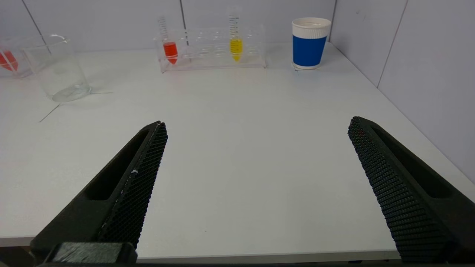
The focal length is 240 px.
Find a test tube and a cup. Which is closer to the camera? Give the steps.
Test tube: at (170, 50), depth ≈ 52.7 cm
Cup: at (310, 28), depth ≈ 46.1 cm
Depths: 46.1 < 52.7
Closer: cup
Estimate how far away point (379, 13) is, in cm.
43.4
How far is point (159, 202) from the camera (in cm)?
26.2
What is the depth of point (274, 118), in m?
0.382
